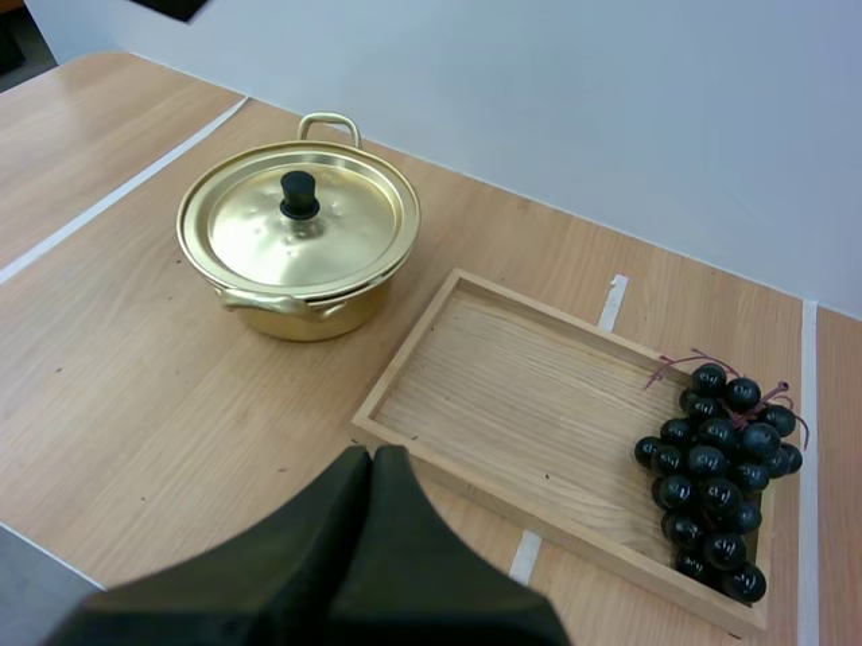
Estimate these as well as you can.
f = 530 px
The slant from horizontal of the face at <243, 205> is 12°.
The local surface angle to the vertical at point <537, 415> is 90°.
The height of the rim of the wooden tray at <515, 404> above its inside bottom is 0.6 inches.
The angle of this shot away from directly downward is 38°.
